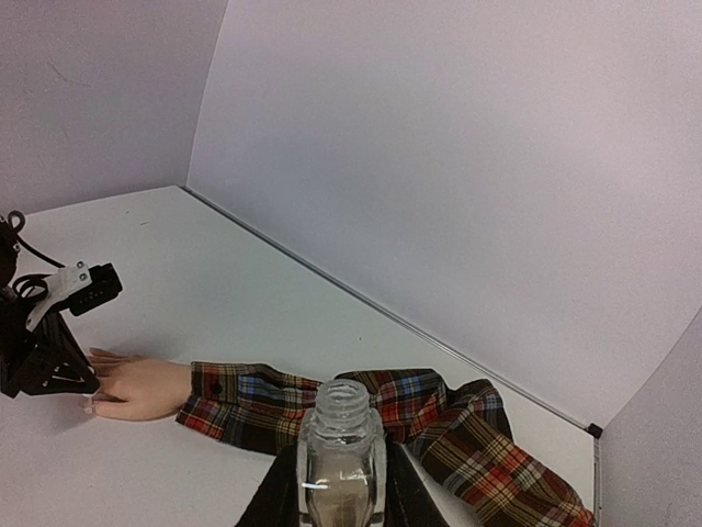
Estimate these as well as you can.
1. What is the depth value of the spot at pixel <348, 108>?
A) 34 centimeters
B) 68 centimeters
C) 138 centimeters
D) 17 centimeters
B
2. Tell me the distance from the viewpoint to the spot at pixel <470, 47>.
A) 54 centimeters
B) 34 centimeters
A
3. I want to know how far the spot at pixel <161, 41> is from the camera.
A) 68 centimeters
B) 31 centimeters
A
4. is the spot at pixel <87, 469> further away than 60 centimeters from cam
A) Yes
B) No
B
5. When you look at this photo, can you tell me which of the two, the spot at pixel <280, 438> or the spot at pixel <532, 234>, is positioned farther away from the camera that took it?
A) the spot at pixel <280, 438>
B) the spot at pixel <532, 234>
B
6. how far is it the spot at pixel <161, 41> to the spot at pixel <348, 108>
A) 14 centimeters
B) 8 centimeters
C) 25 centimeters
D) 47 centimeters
D
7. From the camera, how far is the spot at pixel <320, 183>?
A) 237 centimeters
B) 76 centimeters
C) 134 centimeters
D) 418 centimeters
B
